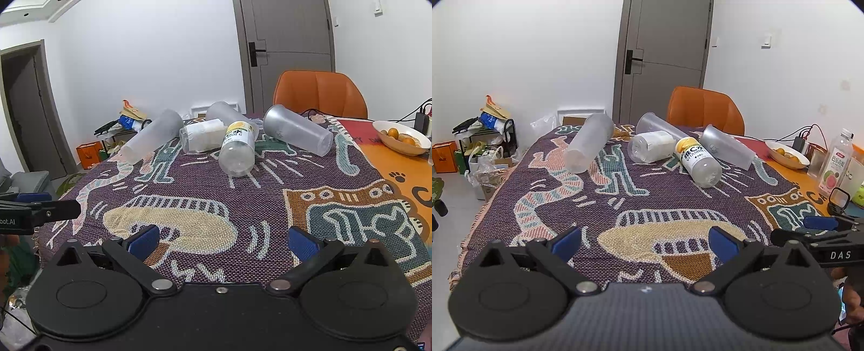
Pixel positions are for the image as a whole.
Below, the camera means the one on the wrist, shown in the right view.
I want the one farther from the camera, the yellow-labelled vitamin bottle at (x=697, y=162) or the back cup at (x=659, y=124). the back cup
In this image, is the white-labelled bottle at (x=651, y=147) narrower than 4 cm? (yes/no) no
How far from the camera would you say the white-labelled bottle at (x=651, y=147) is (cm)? 41.8 cm
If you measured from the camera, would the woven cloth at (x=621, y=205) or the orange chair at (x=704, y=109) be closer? the woven cloth
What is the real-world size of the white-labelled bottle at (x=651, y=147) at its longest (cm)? 11.1 cm
